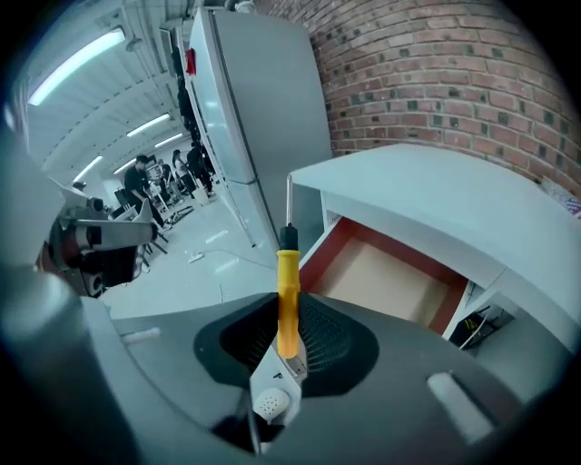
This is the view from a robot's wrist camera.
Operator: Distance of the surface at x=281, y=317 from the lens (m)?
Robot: about 0.101 m
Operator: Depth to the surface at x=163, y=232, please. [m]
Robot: about 2.211 m
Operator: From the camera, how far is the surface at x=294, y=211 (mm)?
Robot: about 741 mm
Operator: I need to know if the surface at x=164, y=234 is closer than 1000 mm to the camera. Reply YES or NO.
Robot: NO
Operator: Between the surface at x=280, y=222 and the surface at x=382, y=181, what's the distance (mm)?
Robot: about 577 mm
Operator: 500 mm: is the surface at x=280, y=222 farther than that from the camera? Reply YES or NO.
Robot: YES
